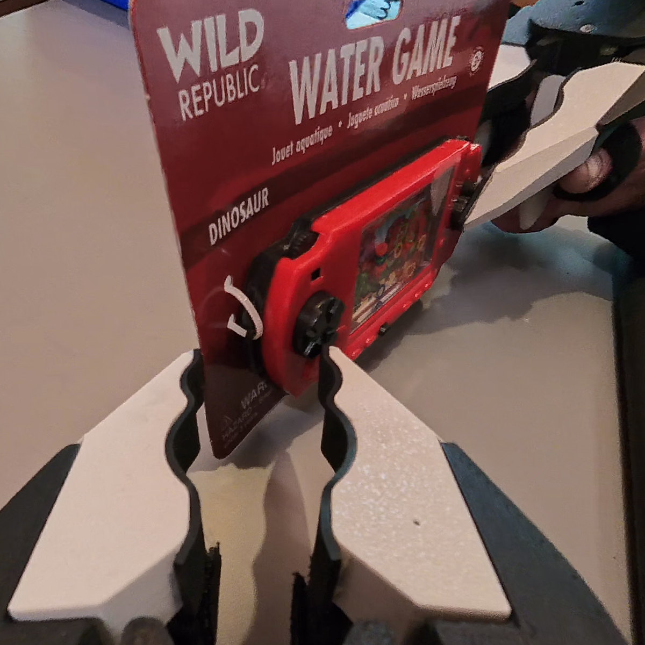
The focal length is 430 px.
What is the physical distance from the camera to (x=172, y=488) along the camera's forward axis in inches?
2.90

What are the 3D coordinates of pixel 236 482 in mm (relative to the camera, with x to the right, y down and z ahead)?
(-36, 68, 167)

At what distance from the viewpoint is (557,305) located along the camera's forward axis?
0.320 metres

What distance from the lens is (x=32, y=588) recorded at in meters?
0.053

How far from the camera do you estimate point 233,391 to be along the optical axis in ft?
0.472

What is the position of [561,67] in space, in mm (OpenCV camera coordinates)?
(119, -125, 272)

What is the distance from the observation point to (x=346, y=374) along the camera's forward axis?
118mm

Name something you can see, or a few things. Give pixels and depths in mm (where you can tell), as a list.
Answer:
- red handheld water-game toy [356,262]
- dark red backing card [304,49]: 125 mm

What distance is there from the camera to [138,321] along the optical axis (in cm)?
20.4

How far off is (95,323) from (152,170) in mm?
131

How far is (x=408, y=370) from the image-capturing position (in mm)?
239

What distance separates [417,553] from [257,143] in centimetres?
10.5

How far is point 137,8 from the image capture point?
0.278ft
